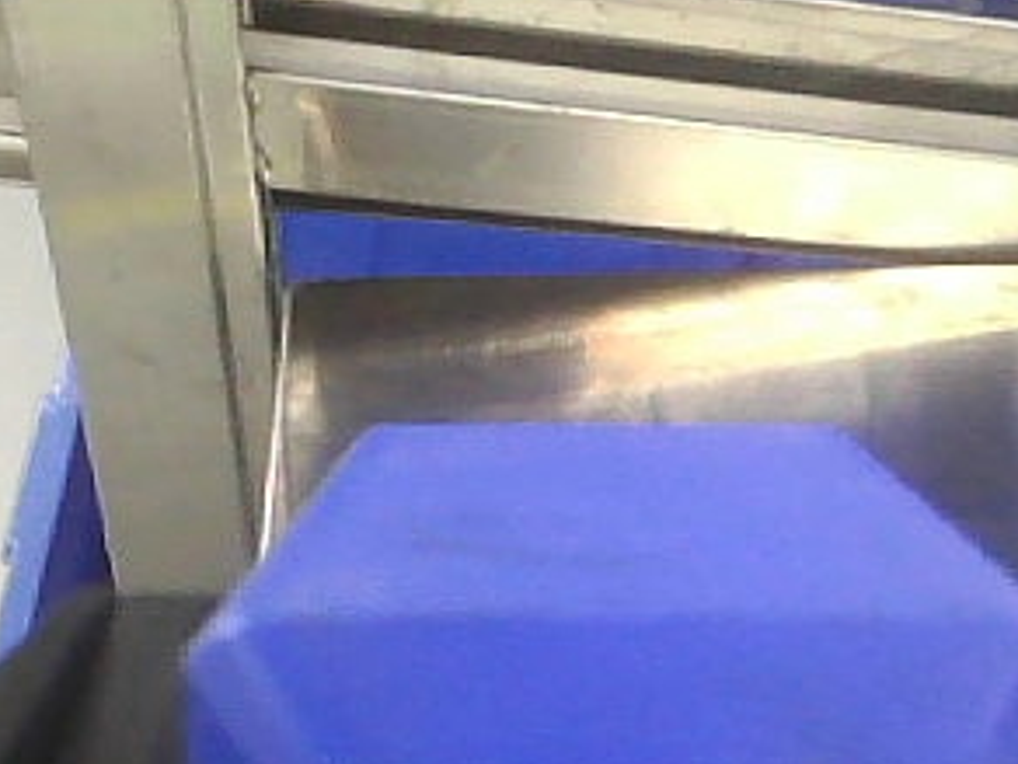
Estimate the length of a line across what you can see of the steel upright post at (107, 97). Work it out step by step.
Real span: about 6.2 cm
Edges: (18, 109), (243, 80)
Span in the image = sqrt((243 - 18)^2 + (109 - 80)^2) = 227 px
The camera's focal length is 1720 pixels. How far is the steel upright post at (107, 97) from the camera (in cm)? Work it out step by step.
Distance from the camera = focal length * real span / span in the image = 1720 * 6.2 / 227 = 47.0 cm
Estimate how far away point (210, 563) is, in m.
0.596
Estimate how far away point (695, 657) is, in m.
0.078
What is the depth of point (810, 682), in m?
0.077
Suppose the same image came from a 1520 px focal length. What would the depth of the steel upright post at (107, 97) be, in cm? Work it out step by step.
Distance from the camera = focal length * real span / span in the image = 1520 * 6.2 / 227 = 41.5 cm
